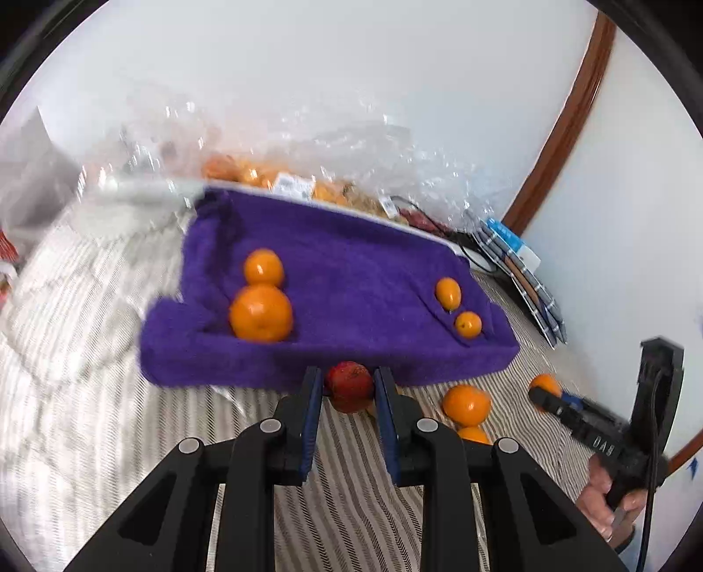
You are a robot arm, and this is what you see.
How far is pixel (264, 298) located from the small red fruit @ (349, 390)?
Approximately 8.6 cm.
Quick sanity check: pixel (193, 276) more than 7 cm out from the camera? Answer yes or no.
Yes.
Which object, the purple towel @ (352, 273) or the small red fruit @ (349, 390), has more distance to the camera?
The purple towel.
